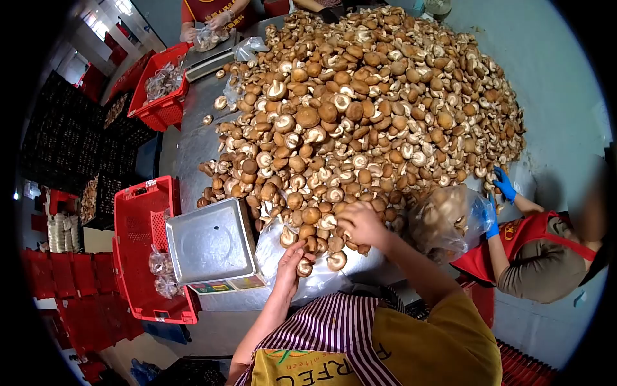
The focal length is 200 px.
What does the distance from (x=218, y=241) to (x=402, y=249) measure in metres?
0.530

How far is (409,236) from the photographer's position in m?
0.565

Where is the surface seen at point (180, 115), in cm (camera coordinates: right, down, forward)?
(-84.2, -48.1, 94.7)

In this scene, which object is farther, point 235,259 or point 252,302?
point 252,302

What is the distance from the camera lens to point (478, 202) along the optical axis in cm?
45.4

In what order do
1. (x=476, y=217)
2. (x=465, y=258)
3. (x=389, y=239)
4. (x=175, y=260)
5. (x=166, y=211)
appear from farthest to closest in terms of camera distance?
(x=166, y=211), (x=465, y=258), (x=175, y=260), (x=476, y=217), (x=389, y=239)

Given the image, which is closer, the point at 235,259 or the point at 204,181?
the point at 235,259

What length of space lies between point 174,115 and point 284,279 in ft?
3.861

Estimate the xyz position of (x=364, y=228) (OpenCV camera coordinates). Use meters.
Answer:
(0.114, 0.085, 0.458)

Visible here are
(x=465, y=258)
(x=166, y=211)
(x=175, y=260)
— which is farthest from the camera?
(x=166, y=211)

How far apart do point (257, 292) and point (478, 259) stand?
34.13 inches

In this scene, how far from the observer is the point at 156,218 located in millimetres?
896

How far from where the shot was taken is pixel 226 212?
1.870ft

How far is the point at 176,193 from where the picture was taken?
69.6 centimetres

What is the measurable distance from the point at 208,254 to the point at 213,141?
0.467 meters

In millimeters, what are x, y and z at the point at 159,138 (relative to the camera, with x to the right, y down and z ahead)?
(-1780, -615, 1648)

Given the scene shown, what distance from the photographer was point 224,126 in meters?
0.701

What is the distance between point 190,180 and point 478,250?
1.227 metres

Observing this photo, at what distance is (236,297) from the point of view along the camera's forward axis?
2.009 feet

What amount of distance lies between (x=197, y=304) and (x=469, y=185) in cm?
122.6

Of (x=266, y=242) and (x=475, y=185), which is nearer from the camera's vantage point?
(x=266, y=242)

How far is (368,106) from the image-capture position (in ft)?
1.676

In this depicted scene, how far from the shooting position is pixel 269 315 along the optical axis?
0.395 m
